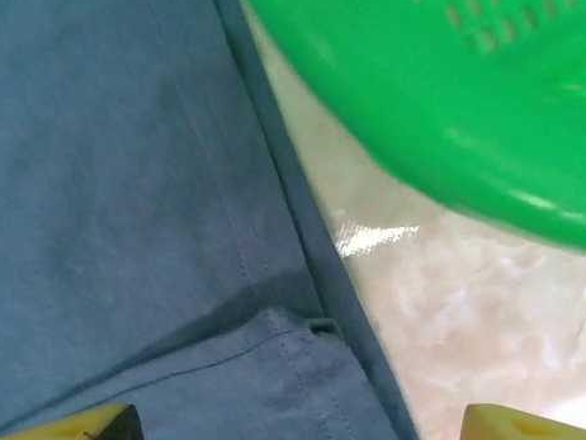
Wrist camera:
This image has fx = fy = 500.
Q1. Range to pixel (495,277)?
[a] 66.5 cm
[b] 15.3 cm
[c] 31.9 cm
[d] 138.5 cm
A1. [b] 15.3 cm

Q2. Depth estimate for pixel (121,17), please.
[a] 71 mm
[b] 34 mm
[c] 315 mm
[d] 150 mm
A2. [d] 150 mm

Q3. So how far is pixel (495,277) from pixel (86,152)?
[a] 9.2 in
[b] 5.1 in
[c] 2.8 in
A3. [b] 5.1 in

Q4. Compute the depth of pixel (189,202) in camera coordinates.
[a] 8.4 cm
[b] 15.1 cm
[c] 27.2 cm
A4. [b] 15.1 cm

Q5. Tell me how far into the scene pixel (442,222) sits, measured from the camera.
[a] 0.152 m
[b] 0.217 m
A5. [a] 0.152 m

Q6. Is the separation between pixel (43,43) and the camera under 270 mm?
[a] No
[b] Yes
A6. [b] Yes

